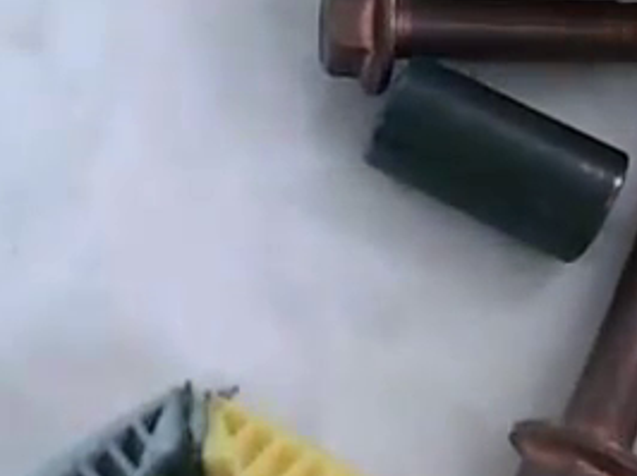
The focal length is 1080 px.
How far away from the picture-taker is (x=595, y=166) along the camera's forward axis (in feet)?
0.507

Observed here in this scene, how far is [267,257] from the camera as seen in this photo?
0.543ft

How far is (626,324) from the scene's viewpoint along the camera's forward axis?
0.155 m

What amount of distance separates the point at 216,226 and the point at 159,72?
0.028m

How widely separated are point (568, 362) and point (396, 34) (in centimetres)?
5.5

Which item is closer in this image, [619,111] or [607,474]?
[607,474]

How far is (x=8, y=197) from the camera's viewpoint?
0.166 meters

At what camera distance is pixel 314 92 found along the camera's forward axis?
0.174m

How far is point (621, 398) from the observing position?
150mm

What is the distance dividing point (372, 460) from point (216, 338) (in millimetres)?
29

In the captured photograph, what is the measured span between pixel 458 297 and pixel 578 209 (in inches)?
0.91

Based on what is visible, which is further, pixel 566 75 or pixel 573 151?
pixel 566 75

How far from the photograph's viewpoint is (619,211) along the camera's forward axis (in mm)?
171

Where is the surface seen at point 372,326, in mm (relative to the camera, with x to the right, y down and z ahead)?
(8, 13, 163)

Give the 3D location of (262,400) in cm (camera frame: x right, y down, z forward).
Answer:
(-0.8, 2.4, 15.9)

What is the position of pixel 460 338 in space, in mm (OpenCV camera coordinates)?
(21, 15, 164)

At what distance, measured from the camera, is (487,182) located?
156mm

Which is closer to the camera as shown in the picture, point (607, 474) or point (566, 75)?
point (607, 474)

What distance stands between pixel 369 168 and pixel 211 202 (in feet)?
0.084

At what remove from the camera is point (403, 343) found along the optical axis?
163 millimetres
